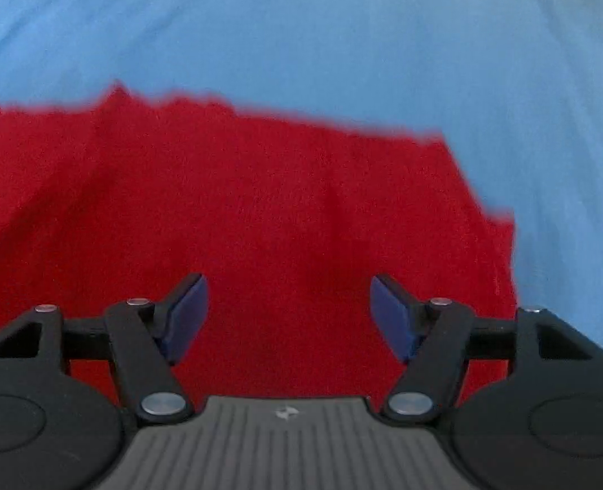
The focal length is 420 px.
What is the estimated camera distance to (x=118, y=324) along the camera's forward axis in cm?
8.4

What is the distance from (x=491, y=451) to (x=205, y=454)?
39 mm

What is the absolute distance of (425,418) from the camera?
58 millimetres

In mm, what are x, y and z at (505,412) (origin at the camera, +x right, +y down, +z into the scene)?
(32, 27, 56)

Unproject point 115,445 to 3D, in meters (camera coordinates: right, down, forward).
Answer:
(-0.025, 0.029, 0.050)

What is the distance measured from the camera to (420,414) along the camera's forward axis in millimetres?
59

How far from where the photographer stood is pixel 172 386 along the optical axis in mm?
65

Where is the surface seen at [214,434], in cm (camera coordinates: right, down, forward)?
(-1.2, 2.8, 5.5)

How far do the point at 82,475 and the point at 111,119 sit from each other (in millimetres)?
258

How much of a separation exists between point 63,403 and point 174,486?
0.079 feet

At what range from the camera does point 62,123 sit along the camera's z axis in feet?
0.838

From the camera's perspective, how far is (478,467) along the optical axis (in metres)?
0.047

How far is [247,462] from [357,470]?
14 millimetres

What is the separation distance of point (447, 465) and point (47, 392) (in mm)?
61

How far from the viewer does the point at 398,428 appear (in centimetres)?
5.8

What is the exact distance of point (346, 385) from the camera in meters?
0.146

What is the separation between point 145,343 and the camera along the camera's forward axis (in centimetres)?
7.8

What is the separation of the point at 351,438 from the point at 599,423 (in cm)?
3.9
